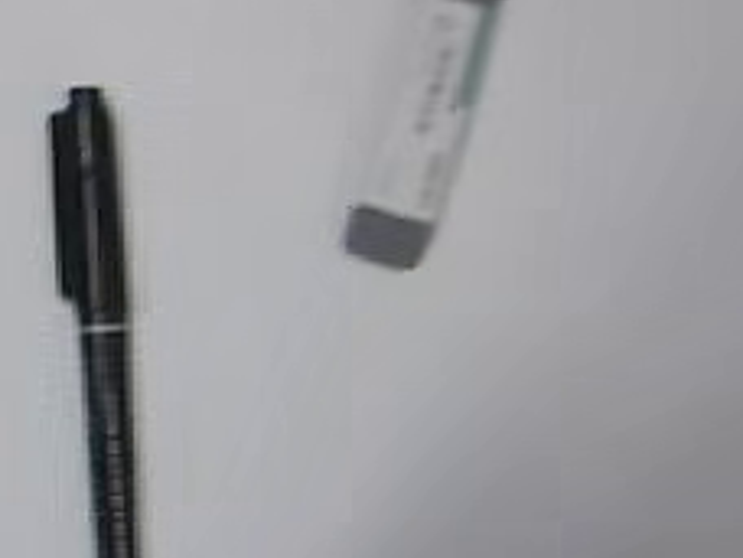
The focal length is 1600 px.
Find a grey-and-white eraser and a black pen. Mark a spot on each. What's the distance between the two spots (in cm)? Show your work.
Grey-and-white eraser: at (392, 223), depth ≈ 31.2 cm
Black pen: at (83, 135), depth ≈ 31.4 cm
Difference across the image ≈ 6.3 cm
Depth difference = 31.4 − 31.2 = 0.2 cm
Total distance = √(difference across the image² + depth difference²) = √(6.3² + 0.2²) = 6.3 cm
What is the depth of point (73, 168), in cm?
31.5
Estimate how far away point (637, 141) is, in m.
0.318
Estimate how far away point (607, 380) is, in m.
0.319
